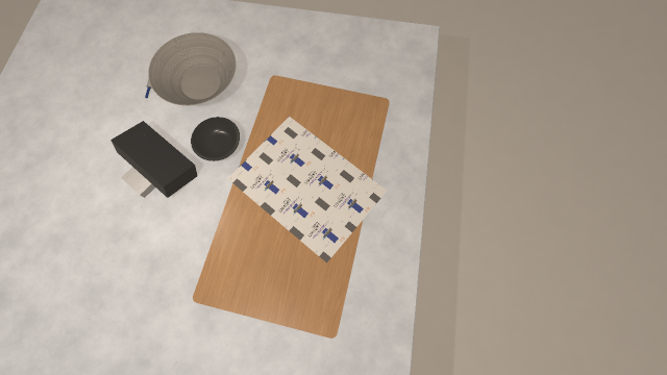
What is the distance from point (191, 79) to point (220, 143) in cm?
19.6

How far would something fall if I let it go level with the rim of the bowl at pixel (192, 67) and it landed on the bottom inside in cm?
5.9

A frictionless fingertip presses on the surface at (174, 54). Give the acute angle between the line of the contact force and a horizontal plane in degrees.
41

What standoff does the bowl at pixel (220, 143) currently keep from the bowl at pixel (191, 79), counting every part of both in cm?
3.6

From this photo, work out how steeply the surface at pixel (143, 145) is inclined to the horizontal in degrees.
17

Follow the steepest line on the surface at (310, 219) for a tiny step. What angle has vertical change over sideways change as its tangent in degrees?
0

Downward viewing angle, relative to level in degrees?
71

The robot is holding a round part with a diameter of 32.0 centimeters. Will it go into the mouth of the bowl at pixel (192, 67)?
Nope

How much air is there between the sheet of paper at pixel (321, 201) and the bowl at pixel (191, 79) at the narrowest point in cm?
14.3

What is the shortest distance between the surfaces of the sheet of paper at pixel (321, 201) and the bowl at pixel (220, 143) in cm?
3.1

